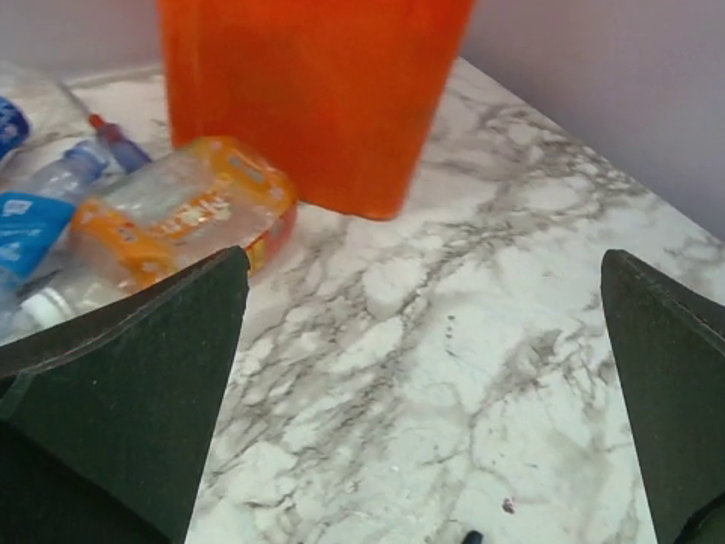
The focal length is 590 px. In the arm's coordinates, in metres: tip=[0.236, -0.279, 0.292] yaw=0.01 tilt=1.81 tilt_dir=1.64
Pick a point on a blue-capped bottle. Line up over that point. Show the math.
Blue-capped bottle: at (14, 227)
Where the gripper would land: below the image
Offset right in the image: about -0.239 m
Offset up in the image: about 0.197 m
Image right, in the arm's axes = (cos(yaw), sin(yaw)) = (cos(0.01), sin(0.01)) = (1.000, 0.010)
Image up, in the arm's axes = (-sin(yaw), cos(yaw)) = (-0.010, 1.000)
Move = offset right * image right + offset up * image up = -0.239 * (1.000, 0.010) + 0.197 * (-0.010, 1.000) = (-0.241, 0.195) m
Target = tip + move = (0.236, -0.279) + (-0.241, 0.195) = (-0.005, -0.084) m
Length of the move = sqrt((-0.241)^2 + 0.195^2) = 0.310 m
Already lined up (within 0.02 m)? 0.310 >= 0.02, so no
